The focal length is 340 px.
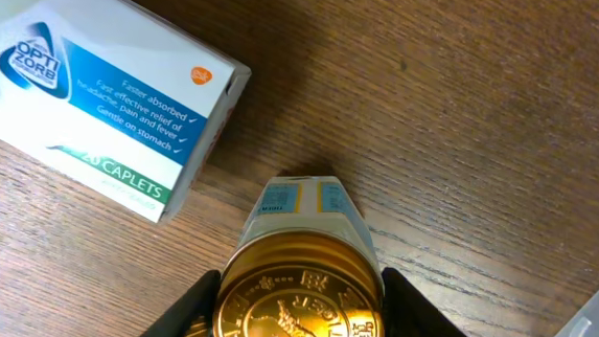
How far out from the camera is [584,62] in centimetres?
10.2

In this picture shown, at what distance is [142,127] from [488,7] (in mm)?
104

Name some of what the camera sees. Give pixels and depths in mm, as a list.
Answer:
- gold embossed lid (299,298): 75 mm

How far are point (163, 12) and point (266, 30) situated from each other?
0.03 meters

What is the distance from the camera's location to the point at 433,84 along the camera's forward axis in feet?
0.35

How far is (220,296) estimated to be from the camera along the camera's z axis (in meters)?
0.08

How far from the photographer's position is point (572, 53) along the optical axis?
3.98 inches

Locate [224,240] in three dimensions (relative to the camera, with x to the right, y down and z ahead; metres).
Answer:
(-0.028, 0.027, 0.128)

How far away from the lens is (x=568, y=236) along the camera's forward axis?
0.12 meters

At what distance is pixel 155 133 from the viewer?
0.285ft

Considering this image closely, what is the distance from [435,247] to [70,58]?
126mm

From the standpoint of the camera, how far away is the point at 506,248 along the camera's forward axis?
122 mm

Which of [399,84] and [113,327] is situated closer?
[399,84]

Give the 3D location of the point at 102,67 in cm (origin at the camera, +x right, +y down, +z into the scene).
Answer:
(-4.7, -2.4, 8.2)

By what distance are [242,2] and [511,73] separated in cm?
8.6

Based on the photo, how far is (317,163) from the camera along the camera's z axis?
0.12 m

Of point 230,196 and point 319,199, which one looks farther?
point 230,196

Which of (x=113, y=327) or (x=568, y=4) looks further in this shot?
(x=113, y=327)
